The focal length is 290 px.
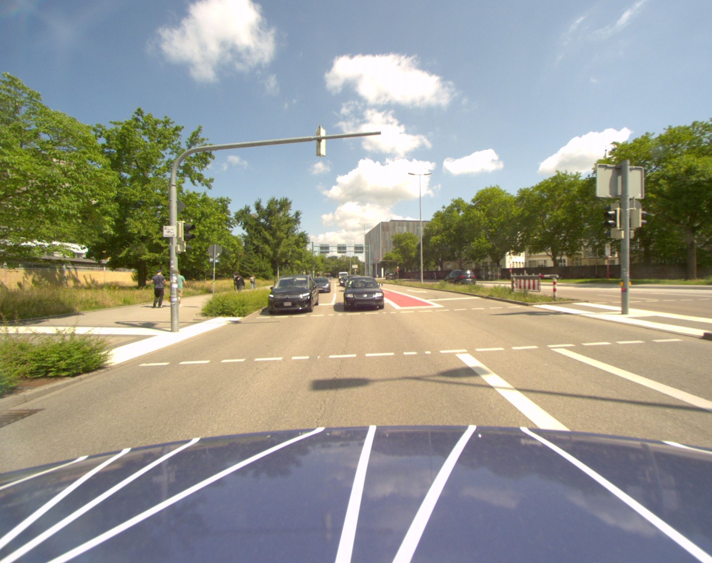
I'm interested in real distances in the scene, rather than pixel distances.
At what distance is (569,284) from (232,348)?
31042 mm

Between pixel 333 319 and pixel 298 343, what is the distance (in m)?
3.71

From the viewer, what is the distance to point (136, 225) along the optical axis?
1986cm

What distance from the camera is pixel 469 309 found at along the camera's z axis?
12.3m

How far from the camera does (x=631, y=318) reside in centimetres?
843

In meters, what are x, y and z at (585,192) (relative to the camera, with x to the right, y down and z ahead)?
(32.88, -12.69, 39.96)

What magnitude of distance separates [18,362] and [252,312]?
8066 mm

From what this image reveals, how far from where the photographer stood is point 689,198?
20.3m

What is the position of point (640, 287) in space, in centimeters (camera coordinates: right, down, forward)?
(2028, 42, 1975)

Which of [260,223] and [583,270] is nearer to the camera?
[583,270]

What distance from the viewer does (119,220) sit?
67.9 feet

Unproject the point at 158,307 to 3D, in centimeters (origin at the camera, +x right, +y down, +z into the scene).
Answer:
(-897, 118, 1407)

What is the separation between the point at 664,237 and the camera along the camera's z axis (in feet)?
108

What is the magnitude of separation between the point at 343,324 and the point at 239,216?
58.4 m

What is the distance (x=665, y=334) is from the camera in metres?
6.37

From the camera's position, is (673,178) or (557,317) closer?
(557,317)

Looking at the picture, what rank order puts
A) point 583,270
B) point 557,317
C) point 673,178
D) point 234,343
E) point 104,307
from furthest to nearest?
point 583,270, point 673,178, point 104,307, point 557,317, point 234,343

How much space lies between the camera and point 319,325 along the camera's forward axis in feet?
32.8

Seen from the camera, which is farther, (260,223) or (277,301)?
(260,223)

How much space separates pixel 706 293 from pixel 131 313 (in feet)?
93.3

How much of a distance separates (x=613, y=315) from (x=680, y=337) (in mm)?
3271

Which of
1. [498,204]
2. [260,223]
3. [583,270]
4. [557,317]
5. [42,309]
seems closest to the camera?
[557,317]

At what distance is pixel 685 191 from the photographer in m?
20.5
